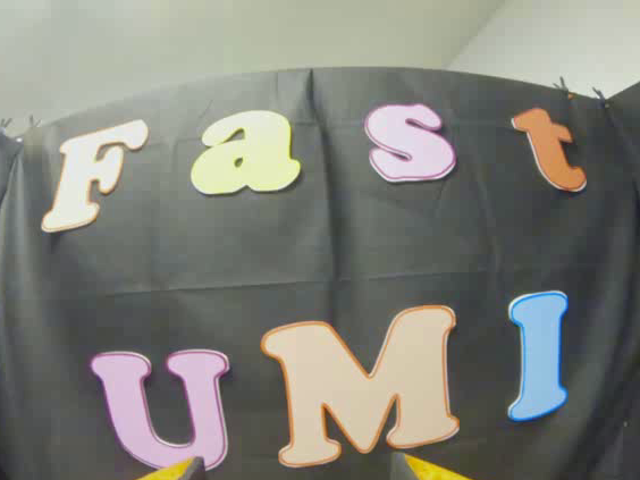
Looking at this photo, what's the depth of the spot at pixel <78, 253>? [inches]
Roughly 27 inches from the viewpoint.
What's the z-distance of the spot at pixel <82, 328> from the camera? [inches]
25 inches.
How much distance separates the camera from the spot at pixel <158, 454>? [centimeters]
About 56 centimeters.
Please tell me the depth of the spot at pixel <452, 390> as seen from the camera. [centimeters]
I'd estimate 62 centimeters.
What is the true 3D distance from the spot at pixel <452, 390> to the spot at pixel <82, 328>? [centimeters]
The distance is about 76 centimeters.
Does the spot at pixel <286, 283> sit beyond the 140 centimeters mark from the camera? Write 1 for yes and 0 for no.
0
